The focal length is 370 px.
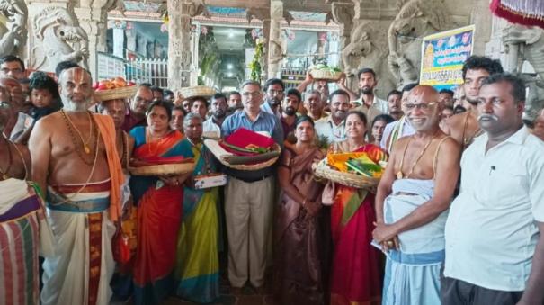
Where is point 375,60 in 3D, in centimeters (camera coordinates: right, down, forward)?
(226, -201, 811)

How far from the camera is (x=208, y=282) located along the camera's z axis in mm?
3021

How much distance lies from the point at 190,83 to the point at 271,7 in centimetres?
350

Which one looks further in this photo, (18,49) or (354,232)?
(18,49)

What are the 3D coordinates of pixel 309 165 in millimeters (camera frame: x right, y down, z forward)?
(298, 106, 2920)

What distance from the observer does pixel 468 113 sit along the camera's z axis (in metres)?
2.33

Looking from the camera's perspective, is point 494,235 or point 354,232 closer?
point 494,235

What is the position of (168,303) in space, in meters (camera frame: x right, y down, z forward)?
(-0.85, 1.24, 3.04)

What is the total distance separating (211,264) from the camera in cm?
303

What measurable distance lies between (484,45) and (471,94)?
13.7ft

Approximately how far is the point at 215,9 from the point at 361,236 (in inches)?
553

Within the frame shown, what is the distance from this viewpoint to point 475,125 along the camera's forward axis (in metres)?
2.26

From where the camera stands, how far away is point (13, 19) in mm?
5781

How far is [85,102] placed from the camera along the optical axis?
2361mm

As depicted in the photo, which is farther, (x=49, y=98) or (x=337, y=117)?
(x=337, y=117)

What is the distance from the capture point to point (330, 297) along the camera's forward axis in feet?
9.21

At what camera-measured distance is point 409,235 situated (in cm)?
203

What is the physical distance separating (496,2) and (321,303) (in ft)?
8.12

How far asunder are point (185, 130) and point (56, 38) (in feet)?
16.2

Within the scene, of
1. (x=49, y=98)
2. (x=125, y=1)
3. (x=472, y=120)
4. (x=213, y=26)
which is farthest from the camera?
(x=213, y=26)

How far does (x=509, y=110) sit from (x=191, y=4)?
1062 centimetres

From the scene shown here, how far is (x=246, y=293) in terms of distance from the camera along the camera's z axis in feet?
10.7

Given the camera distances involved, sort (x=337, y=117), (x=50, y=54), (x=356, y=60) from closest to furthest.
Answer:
(x=337, y=117), (x=50, y=54), (x=356, y=60)
